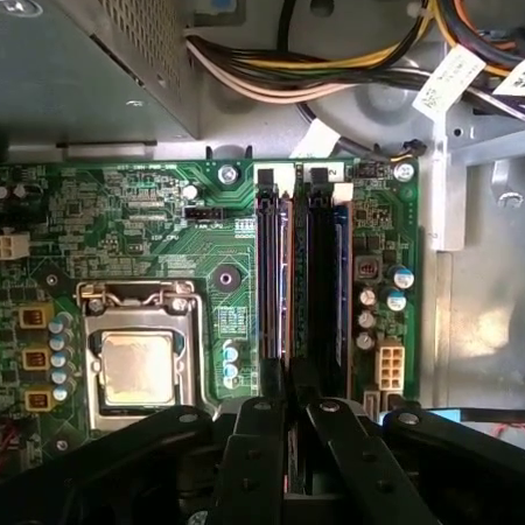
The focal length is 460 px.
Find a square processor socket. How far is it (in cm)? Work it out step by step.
Location: (138, 376)
Opposite edges: (138, 331), (138, 406)
Size in the image = 406 - 331 = 75 px
Actual size ≈ 3.3 cm
Depth = focal length × actual size / size in the image = 460 × 3.3 / 75 = 20.2 cm
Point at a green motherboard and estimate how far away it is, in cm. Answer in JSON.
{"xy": [60, 302], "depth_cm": 19.8}
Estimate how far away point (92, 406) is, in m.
0.20
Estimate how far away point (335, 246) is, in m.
0.18
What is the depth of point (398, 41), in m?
0.19
